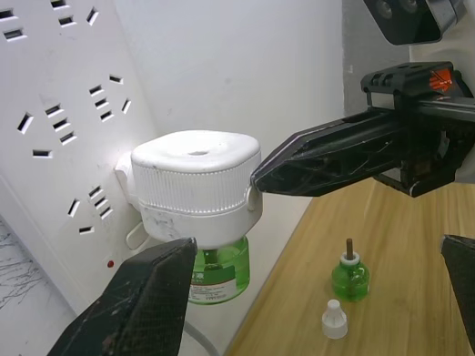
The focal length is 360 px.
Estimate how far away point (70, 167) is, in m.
0.156
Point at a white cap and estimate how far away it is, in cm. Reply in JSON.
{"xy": [336, 319], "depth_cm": 36.1}
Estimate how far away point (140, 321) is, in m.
0.067
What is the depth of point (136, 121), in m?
0.189
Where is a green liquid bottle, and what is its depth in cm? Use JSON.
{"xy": [218, 274], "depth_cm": 17.3}
